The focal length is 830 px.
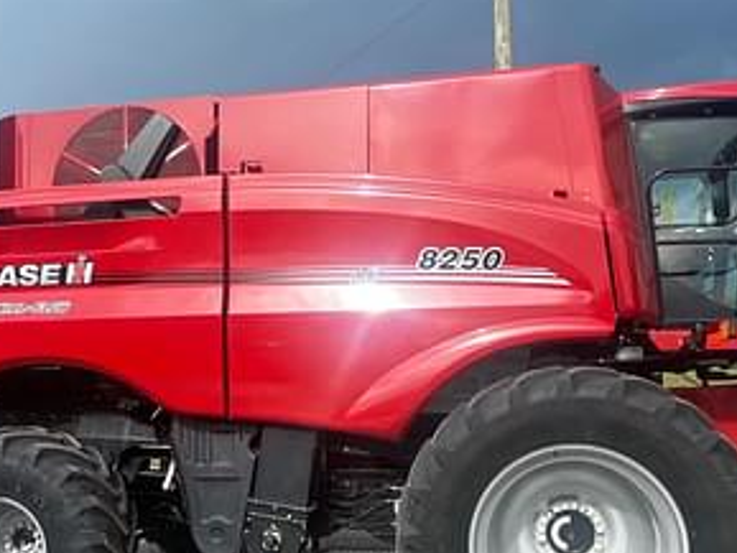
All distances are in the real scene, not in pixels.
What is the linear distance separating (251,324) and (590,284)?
4.85ft

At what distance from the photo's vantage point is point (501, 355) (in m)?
3.69

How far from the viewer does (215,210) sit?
12.5ft

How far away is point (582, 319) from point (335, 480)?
1458 mm

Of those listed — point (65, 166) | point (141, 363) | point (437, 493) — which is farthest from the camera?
point (65, 166)

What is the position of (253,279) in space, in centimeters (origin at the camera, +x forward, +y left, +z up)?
(375, 52, -2)

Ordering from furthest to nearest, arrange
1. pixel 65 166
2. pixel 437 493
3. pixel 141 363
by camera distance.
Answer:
pixel 65 166
pixel 141 363
pixel 437 493

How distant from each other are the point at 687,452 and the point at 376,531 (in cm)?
162

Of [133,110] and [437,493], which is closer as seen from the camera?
[437,493]

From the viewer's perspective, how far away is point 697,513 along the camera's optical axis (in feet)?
10.1

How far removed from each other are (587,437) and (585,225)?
954 millimetres

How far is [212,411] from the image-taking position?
3.73m

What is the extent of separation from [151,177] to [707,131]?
2.84m

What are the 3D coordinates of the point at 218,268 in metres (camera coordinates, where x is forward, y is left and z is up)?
(3.79, 0.69, 0.03)

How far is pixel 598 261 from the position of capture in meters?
3.61

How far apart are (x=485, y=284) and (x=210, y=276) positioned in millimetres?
1244

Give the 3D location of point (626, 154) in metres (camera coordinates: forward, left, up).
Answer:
(4.22, -1.25, 0.58)

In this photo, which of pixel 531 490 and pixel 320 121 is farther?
pixel 320 121

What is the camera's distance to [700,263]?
14.4 feet

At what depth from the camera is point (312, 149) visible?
4.16 m

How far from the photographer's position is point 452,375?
11.5ft

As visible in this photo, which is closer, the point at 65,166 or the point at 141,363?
the point at 141,363

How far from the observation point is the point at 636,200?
4.23m
